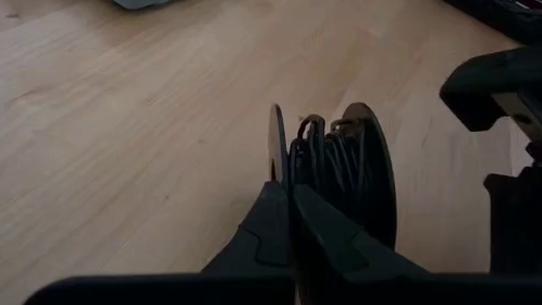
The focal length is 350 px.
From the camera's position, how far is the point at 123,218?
5.63 inches

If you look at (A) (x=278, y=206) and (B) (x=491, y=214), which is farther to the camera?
(B) (x=491, y=214)

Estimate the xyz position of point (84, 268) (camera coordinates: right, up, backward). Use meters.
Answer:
(-0.068, -0.042, -0.127)

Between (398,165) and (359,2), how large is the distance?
0.213m

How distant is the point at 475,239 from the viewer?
0.205 meters

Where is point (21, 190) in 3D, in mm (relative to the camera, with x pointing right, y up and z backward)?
(-99, -15, -135)

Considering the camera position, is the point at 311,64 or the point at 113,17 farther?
the point at 311,64

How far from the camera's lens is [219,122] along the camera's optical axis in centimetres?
19.3

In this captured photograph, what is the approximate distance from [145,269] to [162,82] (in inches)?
4.18

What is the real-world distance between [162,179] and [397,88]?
0.200 meters

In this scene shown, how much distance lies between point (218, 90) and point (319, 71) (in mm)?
86

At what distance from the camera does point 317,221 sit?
8.0 cm

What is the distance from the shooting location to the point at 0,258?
0.391ft

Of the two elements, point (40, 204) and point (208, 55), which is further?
point (208, 55)

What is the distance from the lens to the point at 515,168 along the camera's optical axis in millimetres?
265

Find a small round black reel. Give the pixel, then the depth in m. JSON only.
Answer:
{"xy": [336, 162], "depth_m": 0.132}

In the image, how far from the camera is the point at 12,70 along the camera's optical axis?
167 millimetres

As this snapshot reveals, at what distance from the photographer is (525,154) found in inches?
11.13
